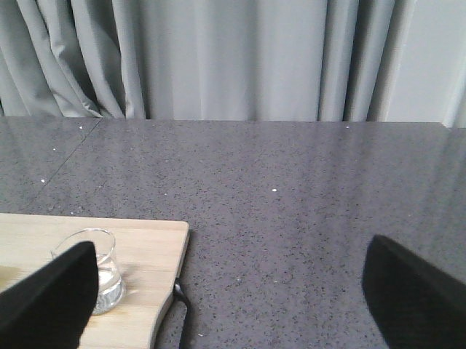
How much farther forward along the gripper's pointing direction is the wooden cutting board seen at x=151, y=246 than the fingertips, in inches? 9.3 in
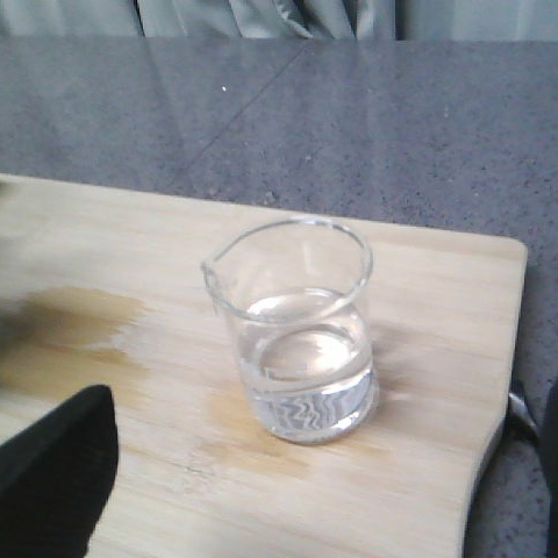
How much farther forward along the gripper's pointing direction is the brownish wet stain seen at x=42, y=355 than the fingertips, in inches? 4.2 in
